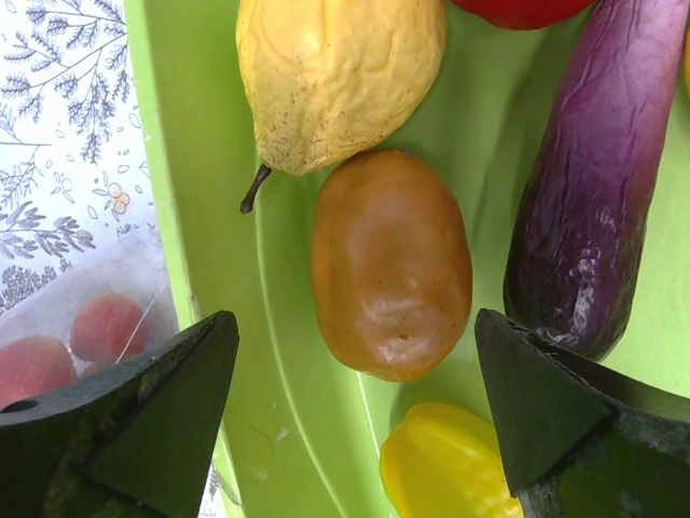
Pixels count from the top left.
From the camera's viewpoint, the farther of the kiwi at (390, 264) and point (47, 360) is point (47, 360).
Between point (394, 73) and point (187, 404), the one more in the foreground is point (187, 404).
Seen from the camera, point (125, 446) lies at a depth of 0.081 metres.
Relative to the camera, point (439, 261) sits at a depth of 0.158 metres.
From where the picture was taken, point (328, 212) is about 0.172 metres away.
Point (268, 410) appears at a camera distance of 0.189 metres.
